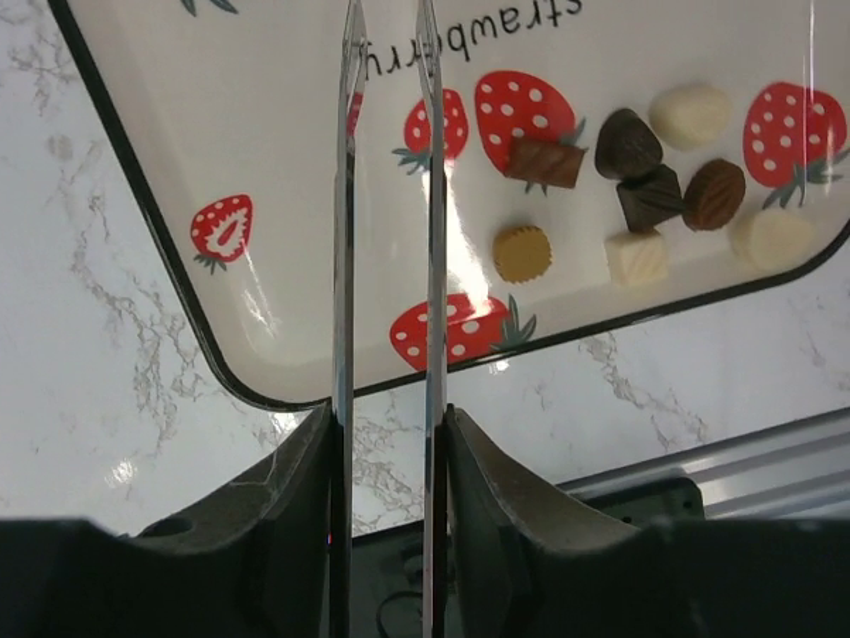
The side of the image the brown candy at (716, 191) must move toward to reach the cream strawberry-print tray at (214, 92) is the left.
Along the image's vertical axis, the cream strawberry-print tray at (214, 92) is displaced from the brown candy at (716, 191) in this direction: up.
